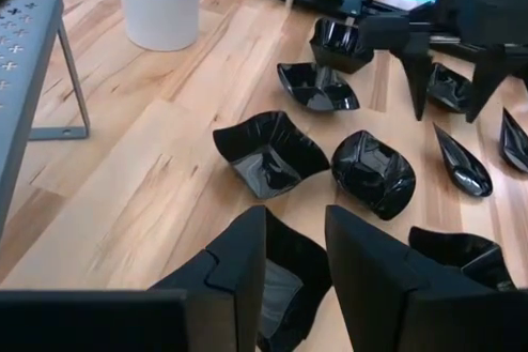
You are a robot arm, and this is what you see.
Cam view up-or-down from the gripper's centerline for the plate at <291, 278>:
down
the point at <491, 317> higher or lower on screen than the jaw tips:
lower
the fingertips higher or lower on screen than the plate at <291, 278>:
higher
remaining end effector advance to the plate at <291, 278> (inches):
4.7
